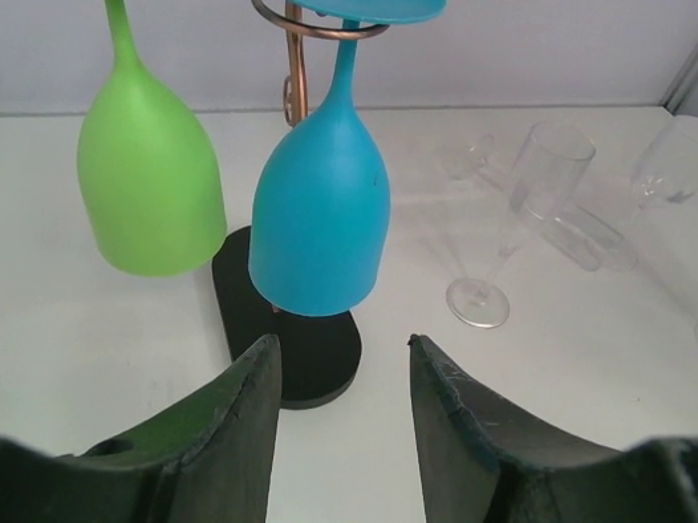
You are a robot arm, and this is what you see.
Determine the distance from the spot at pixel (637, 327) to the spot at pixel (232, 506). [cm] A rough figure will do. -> 60
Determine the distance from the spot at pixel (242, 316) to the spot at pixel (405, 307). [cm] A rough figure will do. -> 17
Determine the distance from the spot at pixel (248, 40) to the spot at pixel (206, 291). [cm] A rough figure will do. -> 39
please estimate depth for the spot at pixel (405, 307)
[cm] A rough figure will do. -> 54
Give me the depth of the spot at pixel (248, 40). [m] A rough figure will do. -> 0.72
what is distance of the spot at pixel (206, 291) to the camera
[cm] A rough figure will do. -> 52
